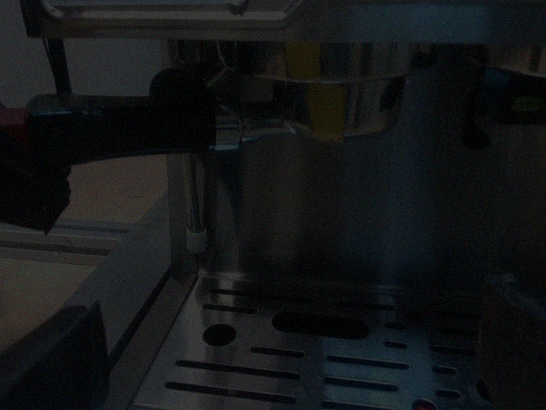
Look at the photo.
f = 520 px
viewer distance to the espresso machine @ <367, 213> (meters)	0.319
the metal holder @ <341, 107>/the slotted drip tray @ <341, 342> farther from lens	slotted drip tray
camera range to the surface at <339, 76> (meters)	0.199
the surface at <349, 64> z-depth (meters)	0.197
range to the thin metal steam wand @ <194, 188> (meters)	0.320
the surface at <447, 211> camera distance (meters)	0.310
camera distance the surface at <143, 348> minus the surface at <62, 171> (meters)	0.067
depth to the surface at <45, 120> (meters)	0.211
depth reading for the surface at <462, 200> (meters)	0.306
